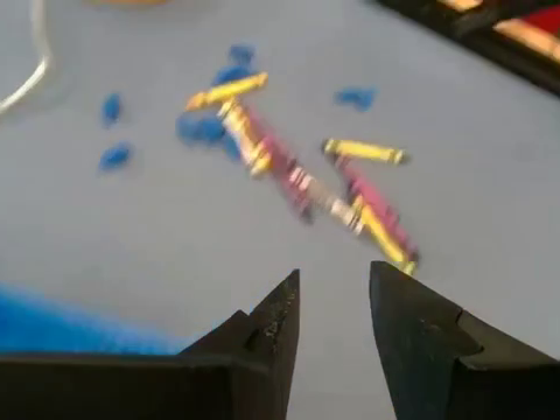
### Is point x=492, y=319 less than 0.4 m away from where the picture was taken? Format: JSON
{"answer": true}

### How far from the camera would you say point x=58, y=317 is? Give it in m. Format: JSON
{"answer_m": 0.19}

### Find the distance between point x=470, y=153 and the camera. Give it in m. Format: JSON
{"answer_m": 0.41}

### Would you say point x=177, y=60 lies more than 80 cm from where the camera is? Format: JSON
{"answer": false}

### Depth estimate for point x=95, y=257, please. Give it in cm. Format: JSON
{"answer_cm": 26}

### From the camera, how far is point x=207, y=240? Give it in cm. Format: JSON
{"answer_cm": 29}

